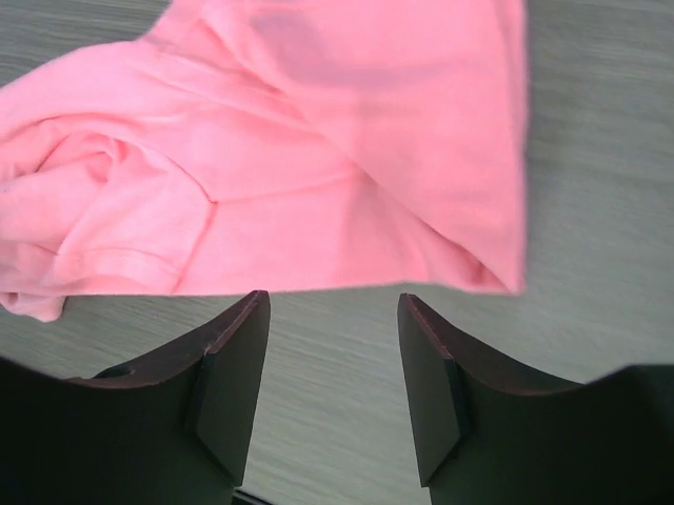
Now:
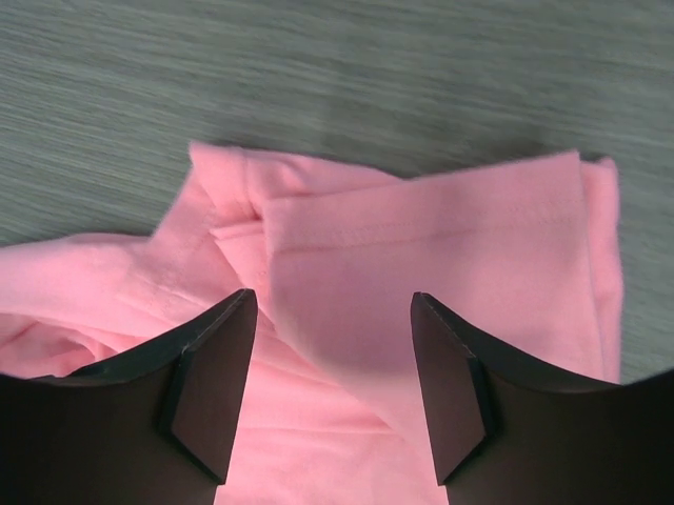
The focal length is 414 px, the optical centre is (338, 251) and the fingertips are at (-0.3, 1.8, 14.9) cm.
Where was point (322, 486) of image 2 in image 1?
[302, 241]
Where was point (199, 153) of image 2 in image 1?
out of view
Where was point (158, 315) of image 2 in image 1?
[161, 77]
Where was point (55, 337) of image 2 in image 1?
[80, 150]
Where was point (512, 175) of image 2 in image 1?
out of view
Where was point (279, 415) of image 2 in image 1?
[266, 178]
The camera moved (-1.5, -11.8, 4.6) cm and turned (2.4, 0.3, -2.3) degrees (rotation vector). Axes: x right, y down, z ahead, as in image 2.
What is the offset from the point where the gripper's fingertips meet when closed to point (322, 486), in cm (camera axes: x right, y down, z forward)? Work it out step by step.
Same point in image 1: (302, 241)
Lens distortion: small
Corrected for the turn = (302, 241) rotated by (-2.4, -0.3, 2.3) degrees = (300, 257)
Disparity in y = 257 - 486 = -229 px
Pixels from centre = 257 - 251 = 6 px
Depth = (focal length × move down - pixels from centre × move ahead) / disparity = (414 × (-11.8) - 6 × 4.6) / (-229) = (-4885.2 - 27.6) / (-229) = -4912.8 / (-229) = 21.5 cm
Right of the camera = (x - centre x) × depth / focal length = (322 - 338) × 21.5 / 414 = -0.8 cm
Down from the camera = (y - centre y) × depth / focal length = (486 - 251) × 21.5 / 414 = 12.2 cm
From the fingertips = (right, down, depth) - fingertips = (-0.8, 12.2, 21.5) - (-0.3, 1.8, 14.9) = (-0.5, 10.4, 6.6) cm
If I closed now, would that point be between the fingertips? no
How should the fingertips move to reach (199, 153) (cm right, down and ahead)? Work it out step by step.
Same point in image 1: out of view, so can't triangulate
Estimated depth ≈ 18.0 cm
Right of the camera = (x - centre x) × depth / focal length = (199 - 338) × 18.0 / 414 = -6.0 cm
Down from the camera = (y - centre y) × depth / focal length = (153 - 251) × 18.0 / 414 = -4.3 cm
From the fingertips = (right, down, depth) - fingertips = (-6.0, -4.3, 18.0) - (-0.3, 1.8, 14.9) = (-5.7, -6.1, 3.1) cm
If I closed now, would that point be between the fingertips? no
